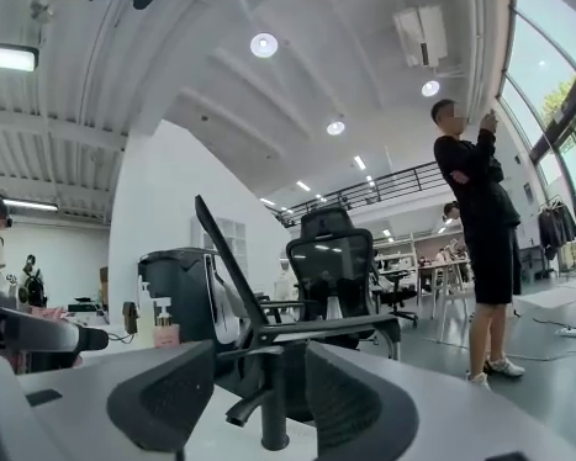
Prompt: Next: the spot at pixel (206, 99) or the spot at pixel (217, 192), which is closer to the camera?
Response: spot at pixel (217, 192)

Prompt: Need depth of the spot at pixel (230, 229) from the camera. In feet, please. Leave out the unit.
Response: 10.1

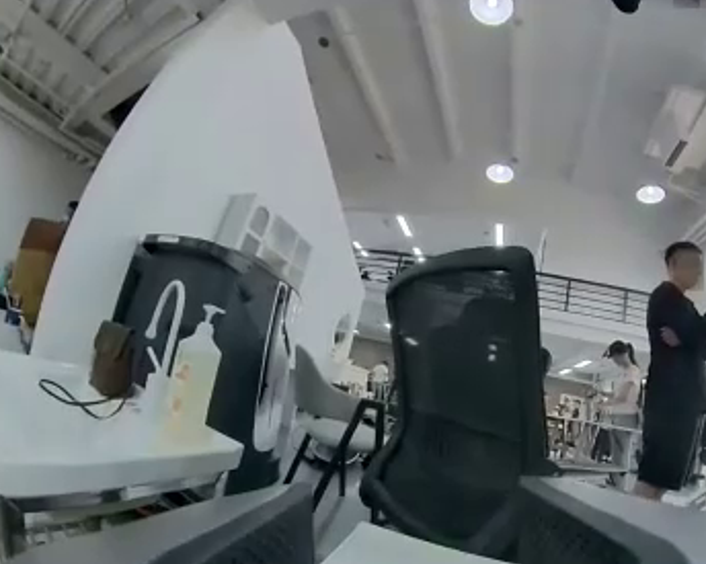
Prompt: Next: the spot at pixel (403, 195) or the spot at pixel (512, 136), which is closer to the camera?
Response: spot at pixel (512, 136)

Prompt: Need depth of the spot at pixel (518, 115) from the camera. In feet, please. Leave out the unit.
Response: 16.9

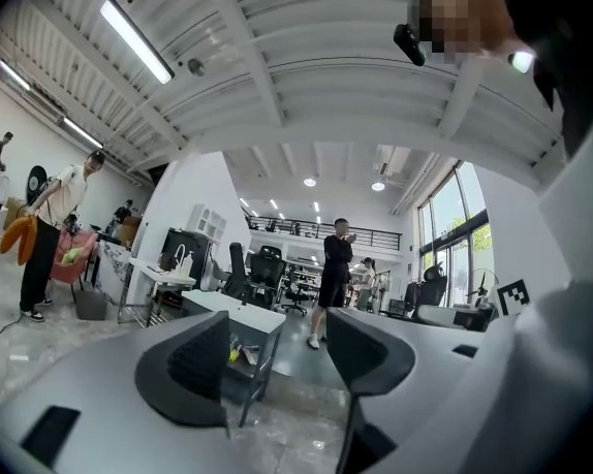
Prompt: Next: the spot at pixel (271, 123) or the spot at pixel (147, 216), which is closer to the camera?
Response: spot at pixel (271, 123)

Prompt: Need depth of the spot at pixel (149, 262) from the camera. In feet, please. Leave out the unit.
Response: 4.6

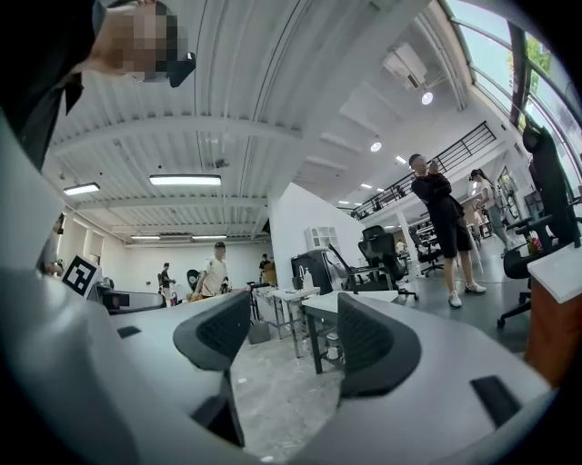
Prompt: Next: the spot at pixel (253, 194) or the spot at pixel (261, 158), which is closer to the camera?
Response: spot at pixel (261, 158)

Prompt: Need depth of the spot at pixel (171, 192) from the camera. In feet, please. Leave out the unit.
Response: 7.6

